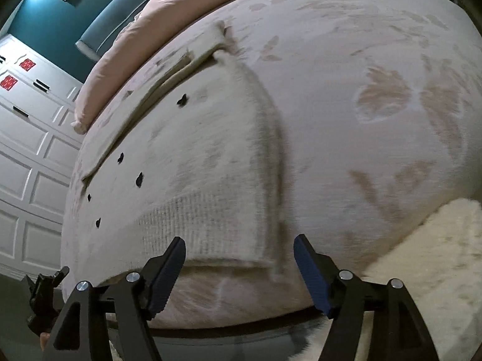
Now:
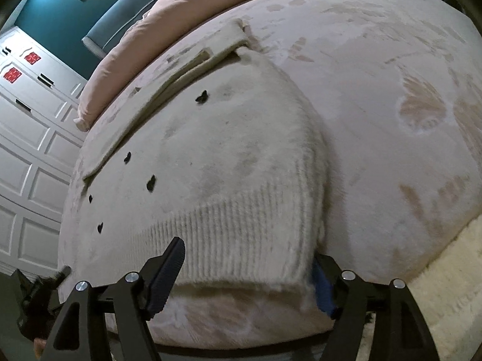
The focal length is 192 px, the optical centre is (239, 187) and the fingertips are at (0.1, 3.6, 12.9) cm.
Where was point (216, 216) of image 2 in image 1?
[188, 205]
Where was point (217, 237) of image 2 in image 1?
[189, 222]
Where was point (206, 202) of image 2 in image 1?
[180, 193]
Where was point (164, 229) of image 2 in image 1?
[149, 218]
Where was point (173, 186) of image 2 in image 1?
[157, 181]
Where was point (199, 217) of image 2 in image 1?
[175, 206]
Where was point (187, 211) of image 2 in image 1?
[166, 201]
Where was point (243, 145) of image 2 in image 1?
[211, 143]
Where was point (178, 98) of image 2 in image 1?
[163, 101]
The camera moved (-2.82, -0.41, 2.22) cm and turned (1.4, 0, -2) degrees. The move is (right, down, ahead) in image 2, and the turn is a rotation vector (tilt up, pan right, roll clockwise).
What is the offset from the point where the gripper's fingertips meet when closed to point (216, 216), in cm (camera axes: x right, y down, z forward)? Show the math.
Match in image 1: (188, 205)
Lens distortion: small
With the camera's turn undone = (188, 205) rotated by (-1.4, 0, 2) degrees = (187, 208)
Disparity in x = 187 - 216 = -29 px
Pixels from centre = 187 - 239 = -52 px
Depth = (focal length * move right - pixels from centre * move ahead) / disparity = (192 * (-2.82) - (-52) * 2.22) / (-29) = (-541.44 - (-115.44)) / (-29) = -426 / (-29) = 14.7 cm
Right of the camera = (x - centre x) * depth / focal length = (216 - 239) * 14.7 / 192 = -1.8 cm
Down from the camera = (y - centre y) * depth / focal length = (216 - 187) * 14.7 / 192 = 2.2 cm
Offset = (right, down, depth) - fingertips = (-1.8, 2.2, 14.7) - (0.1, 3.6, 12.9) = (-1.9, -1.4, 1.8) cm
Would the fingertips close on that exact spot? no
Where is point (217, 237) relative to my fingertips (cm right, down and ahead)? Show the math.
Match in image 1: (189, 222)
Lens distortion: small
With the camera's turn undone = (189, 222) rotated by (-1.4, 0, 2) degrees = (187, 225)
Disparity in x = 187 - 217 = -30 px
Pixels from centre = 187 - 239 = -52 px
Depth = (focal length * move right - pixels from centre * move ahead) / disparity = (192 * (-2.82) - (-52) * 2.22) / (-30) = (-541.44 - (-115.44)) / (-30) = -426 / (-30) = 14.2 cm
Right of the camera = (x - centre x) * depth / focal length = (217 - 239) * 14.2 / 192 = -1.6 cm
Down from the camera = (y - centre y) * depth / focal length = (237 - 187) * 14.2 / 192 = 3.7 cm
Offset = (right, down, depth) - fingertips = (-1.6, 3.7, 14.2) - (0.1, 3.6, 12.9) = (-1.7, 0.1, 1.3) cm
Would the fingertips close on that exact spot? maybe
